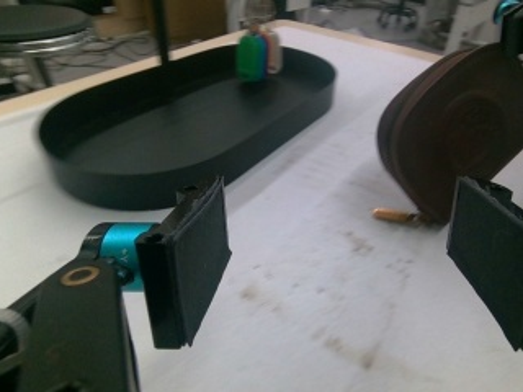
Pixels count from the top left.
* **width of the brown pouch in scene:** 0.109m.
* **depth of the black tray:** 0.320m.
